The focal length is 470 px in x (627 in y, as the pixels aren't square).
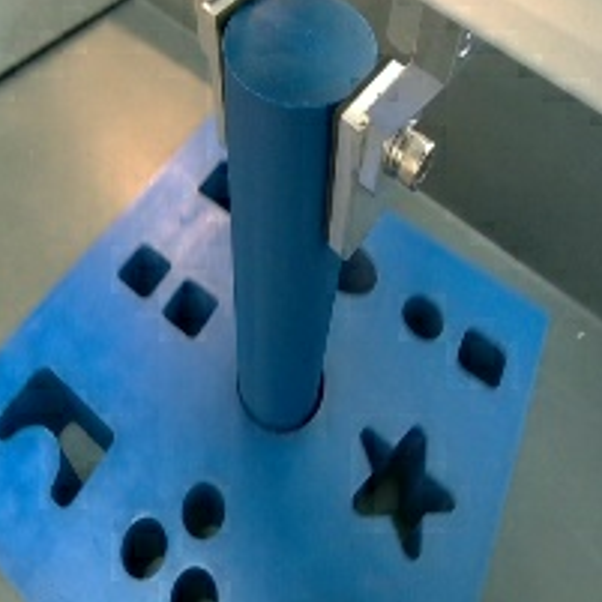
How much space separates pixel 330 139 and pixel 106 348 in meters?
0.163

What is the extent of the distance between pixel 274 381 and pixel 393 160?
0.294ft

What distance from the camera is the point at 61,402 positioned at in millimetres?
241

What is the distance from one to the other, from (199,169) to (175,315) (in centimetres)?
7.7

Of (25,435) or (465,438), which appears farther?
(465,438)

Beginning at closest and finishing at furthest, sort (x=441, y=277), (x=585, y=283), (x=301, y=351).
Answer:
(x=301, y=351) < (x=441, y=277) < (x=585, y=283)

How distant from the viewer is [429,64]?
0.106m

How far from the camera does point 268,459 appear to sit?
21.2cm

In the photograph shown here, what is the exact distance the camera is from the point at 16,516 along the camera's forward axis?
0.188 m

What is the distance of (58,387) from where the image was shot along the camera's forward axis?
22.7 centimetres

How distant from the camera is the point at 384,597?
0.192 meters

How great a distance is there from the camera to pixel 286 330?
6.04 inches

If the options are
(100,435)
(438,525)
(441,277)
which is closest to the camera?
(438,525)

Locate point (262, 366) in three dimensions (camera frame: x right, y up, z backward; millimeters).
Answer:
(-14, -18, -170)

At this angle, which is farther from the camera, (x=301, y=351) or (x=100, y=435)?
(x=100, y=435)

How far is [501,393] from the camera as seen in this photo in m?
0.239

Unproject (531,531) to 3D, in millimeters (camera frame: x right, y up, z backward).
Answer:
(123, -93, -263)

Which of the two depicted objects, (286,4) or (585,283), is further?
(585,283)

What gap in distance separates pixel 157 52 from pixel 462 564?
0.389 metres

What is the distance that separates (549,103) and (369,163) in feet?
0.787

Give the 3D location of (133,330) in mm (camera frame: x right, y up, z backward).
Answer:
(-85, -11, -233)

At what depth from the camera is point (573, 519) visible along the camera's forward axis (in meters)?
0.269

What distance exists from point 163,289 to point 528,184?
0.799 ft
